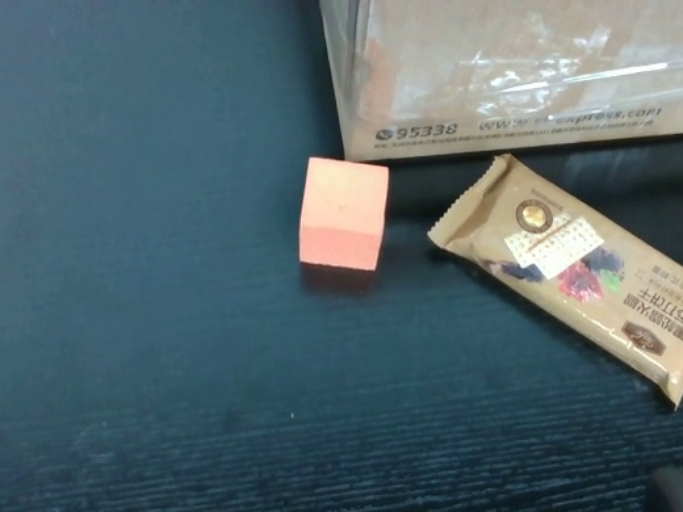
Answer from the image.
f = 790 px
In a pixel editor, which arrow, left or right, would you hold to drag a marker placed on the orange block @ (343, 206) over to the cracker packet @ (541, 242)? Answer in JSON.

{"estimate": "right"}

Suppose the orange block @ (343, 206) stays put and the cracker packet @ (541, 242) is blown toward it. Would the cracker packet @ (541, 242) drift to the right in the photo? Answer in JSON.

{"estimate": "no"}

